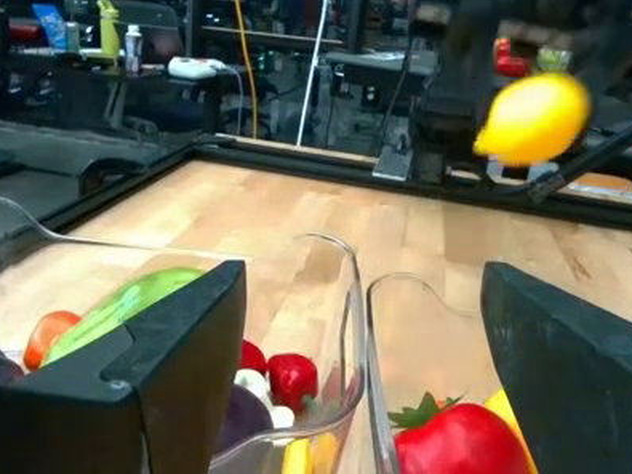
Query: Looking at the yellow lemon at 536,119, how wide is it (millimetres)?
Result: 59 millimeters
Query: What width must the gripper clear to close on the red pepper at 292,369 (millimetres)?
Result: 29 millimeters
